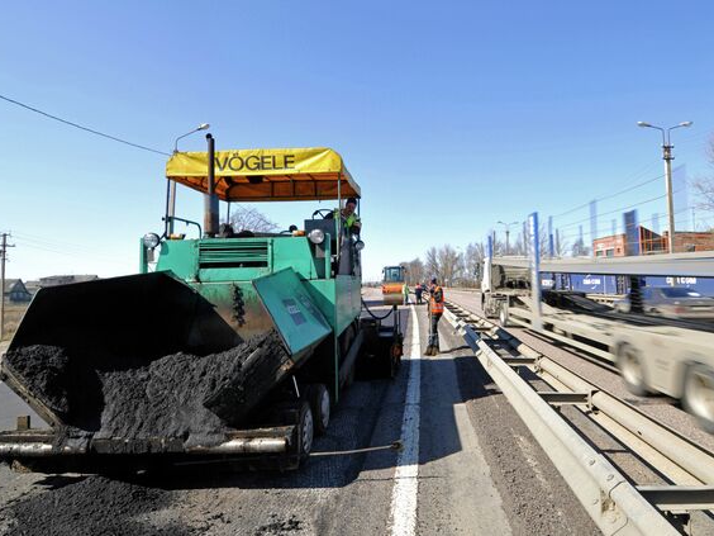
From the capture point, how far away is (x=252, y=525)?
3.21 m

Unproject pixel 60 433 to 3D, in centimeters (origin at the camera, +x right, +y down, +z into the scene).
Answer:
(-226, 126, 363)

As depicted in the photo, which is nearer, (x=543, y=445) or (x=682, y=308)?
(x=543, y=445)

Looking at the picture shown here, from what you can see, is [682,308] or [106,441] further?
[682,308]

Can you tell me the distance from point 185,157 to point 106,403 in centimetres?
338

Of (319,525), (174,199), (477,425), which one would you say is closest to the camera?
(319,525)

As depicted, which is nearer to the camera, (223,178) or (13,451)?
(13,451)

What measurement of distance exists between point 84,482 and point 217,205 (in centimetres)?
339

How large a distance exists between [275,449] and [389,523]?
95 cm

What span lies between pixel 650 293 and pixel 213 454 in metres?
8.79

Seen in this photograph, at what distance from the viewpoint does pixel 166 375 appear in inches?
157

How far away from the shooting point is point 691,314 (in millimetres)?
6936

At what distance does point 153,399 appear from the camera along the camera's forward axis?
3.79 m

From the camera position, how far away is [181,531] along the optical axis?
3149mm

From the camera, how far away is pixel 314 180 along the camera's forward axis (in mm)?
7432

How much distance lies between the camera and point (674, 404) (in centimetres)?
602

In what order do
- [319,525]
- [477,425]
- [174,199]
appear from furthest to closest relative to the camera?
1. [174,199]
2. [477,425]
3. [319,525]

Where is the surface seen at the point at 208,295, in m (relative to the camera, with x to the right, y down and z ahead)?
(-1.47, 0.28, 4.66)

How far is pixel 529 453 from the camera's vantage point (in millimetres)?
4310

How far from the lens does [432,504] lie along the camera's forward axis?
11.2ft

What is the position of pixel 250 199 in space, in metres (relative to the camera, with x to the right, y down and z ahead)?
(-1.84, -1.18, 8.06)

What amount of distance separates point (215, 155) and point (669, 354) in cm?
597

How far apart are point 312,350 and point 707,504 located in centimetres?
298
